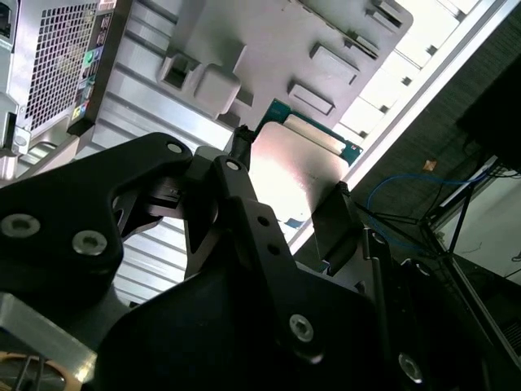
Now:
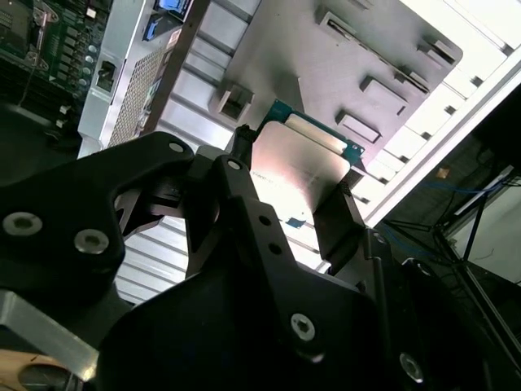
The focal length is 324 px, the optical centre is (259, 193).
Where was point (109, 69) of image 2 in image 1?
[3, 11]
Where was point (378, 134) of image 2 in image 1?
[331, 106]
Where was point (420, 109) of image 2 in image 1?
[374, 79]
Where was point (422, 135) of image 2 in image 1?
[380, 109]
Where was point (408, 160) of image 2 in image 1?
[366, 134]
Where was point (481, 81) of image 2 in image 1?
[435, 50]
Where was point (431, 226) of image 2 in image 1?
[418, 218]
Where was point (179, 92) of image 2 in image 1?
[124, 62]
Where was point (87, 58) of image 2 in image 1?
hidden
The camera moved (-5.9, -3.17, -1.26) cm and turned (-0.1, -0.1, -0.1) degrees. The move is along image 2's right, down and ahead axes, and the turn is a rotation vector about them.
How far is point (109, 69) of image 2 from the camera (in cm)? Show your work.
In image 1: (3, 11)
Lens distortion: small
Corrected for the turn = (3, 11) rotated by (0.1, 0.1, 0.1) degrees = (4, 10)
Shift in x = 4 - 109 = -105 px
Pixels from centre = 4 - 259 = -255 px
Depth = (focal length · move right - pixels from centre · move ahead) / shift = (324 · (-5.9) - (-255) · (-1.26)) / (-105) = (-1911.6 - 321.3) / (-105) = -2232.9 / (-105) = 21.3 cm
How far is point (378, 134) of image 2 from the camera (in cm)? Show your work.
In image 1: (331, 106)
Lens distortion: small
Corrected for the turn = (331, 106) rotated by (0.1, 0.1, 0.1) degrees = (332, 105)
Shift in x = 332 - 378 = -46 px
Pixels from centre = 332 - 259 = 73 px
Depth = (focal length · move right - pixels from centre · move ahead) / shift = (324 · (-5.9) - 73 · (-1.26)) / (-46) = (-1911.6 - (-91.98)) / (-46) = -1819.62 / (-46) = 39.6 cm
